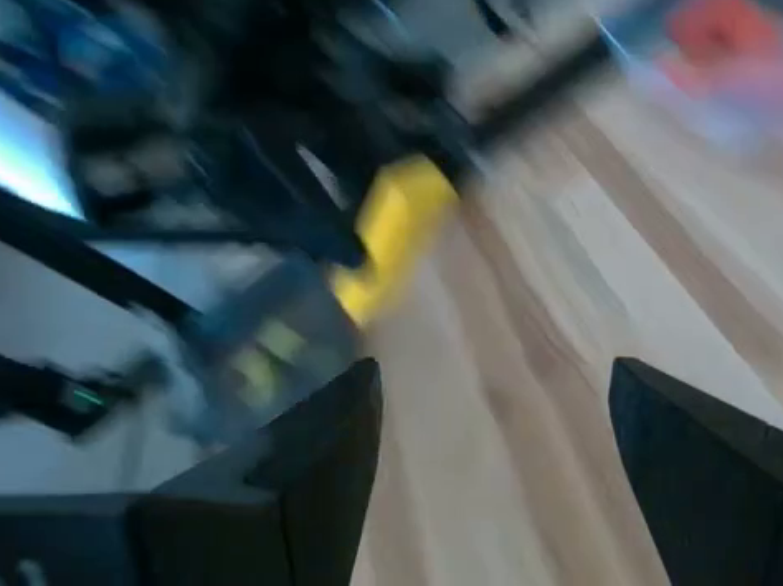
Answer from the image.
Question: The yellow block located at (413, 197) - up or down from the gripper axis in the wrist image?
Answer: up

Question: Along the approach direction, how far must the gripper still advance to reach the yellow block located at (413, 197)?
Answer: around 9.7 centimeters

Question: I need to center on the yellow block located at (413, 197). Shift left or right?
Answer: left

